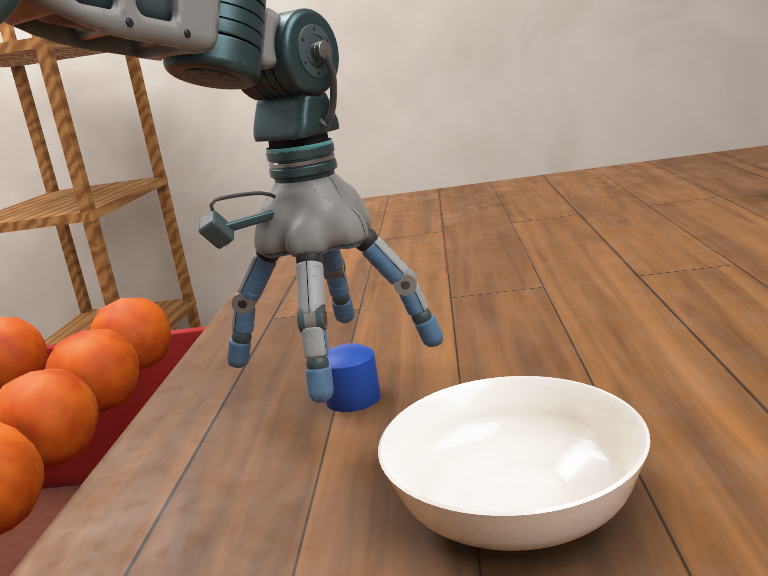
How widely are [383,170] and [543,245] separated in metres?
1.963

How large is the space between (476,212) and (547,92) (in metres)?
1.679

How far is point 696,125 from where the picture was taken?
2.901 m

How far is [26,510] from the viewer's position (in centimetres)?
109.1

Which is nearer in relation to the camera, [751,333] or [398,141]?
[751,333]

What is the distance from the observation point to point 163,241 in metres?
3.170

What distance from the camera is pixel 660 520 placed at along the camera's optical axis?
471 millimetres

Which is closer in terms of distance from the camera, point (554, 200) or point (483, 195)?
point (554, 200)

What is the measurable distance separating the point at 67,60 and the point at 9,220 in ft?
3.182

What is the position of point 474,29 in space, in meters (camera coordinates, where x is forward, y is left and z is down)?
(2.834, -0.353, -1.009)

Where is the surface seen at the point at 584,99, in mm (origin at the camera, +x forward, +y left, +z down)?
(2893, -799, -751)

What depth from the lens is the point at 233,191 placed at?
3084 millimetres

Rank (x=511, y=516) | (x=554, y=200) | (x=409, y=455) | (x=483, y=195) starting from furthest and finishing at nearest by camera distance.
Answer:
(x=483, y=195) > (x=554, y=200) > (x=409, y=455) > (x=511, y=516)

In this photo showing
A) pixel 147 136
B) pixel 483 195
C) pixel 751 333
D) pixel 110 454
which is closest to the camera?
pixel 110 454

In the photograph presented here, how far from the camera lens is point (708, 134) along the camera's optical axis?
291.0cm

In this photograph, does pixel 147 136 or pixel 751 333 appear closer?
pixel 751 333

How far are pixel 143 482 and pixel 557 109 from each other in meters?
2.621

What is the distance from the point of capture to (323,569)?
47.2 cm

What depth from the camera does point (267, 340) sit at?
2.936ft

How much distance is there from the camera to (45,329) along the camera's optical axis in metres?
3.330

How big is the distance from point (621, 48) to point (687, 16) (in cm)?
26.4

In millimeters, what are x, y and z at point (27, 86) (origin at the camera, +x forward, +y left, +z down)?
(2794, 1372, -776)

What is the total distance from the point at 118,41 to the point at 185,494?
1.144 feet
